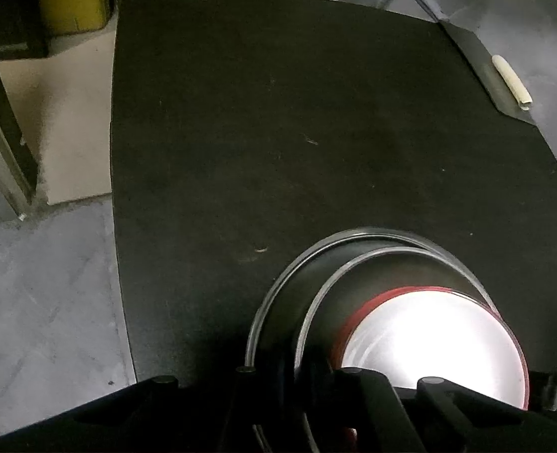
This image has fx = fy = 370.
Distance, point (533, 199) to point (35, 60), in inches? 66.3 in
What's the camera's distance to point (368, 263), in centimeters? 16.8 cm
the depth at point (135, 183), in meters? 0.225 m
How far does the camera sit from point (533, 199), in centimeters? 32.3 cm
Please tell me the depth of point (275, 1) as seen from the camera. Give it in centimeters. 36.4 cm
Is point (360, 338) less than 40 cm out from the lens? yes
